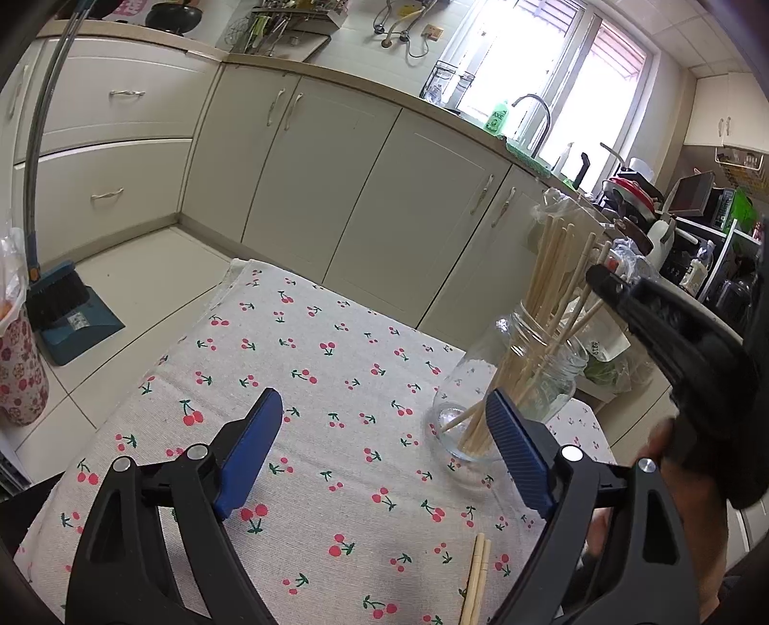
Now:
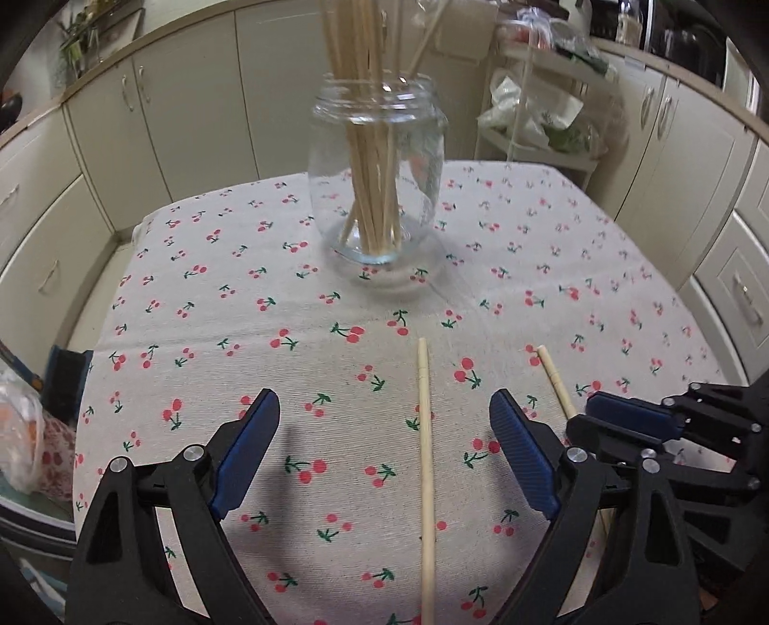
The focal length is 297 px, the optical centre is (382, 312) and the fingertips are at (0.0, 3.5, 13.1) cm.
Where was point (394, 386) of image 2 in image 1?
[456, 563]
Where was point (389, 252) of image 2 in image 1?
[475, 456]
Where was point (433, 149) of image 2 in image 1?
[549, 402]
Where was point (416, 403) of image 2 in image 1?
[467, 578]
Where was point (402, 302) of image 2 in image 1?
[473, 500]
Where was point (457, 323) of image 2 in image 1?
[505, 528]
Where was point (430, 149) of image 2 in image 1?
[548, 401]
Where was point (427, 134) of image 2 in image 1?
[553, 392]
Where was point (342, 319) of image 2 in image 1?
[430, 498]
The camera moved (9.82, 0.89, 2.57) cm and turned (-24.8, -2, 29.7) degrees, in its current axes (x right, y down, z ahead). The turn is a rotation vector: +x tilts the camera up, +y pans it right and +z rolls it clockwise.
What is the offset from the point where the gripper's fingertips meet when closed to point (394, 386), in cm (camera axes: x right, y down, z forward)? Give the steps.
Same point in image 1: (456, 563)
Lens distortion: too large to triangulate
Estimated depth ~ 14.4 cm
Right of the camera = (x - centre x) * depth / focal length = (394 - 382) * 14.4 / 297 = 0.6 cm
Down from the camera = (y - centre y) * depth / focal length = (386 - 312) * 14.4 / 297 = 3.6 cm
Offset = (right, down, depth) - fingertips = (0.6, 3.6, 14.4) - (0.0, 3.5, 13.1) = (0.6, 0.1, 1.3) cm
Between the fingers? maybe
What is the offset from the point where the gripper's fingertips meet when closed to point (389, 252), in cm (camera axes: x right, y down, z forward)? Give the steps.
Same point in image 1: (475, 456)
Lens distortion: too large to triangulate
Estimated depth ~ 19.2 cm
Right of the camera = (x - centre x) * depth / focal length = (389 - 382) * 19.2 / 297 = 0.5 cm
Down from the camera = (y - centre y) * depth / focal length = (252 - 312) * 19.2 / 297 = -3.9 cm
Offset = (right, down, depth) - fingertips = (0.5, -3.9, 19.2) - (0.0, 3.5, 13.1) = (0.5, -7.4, 6.1) cm
Between the fingers? no
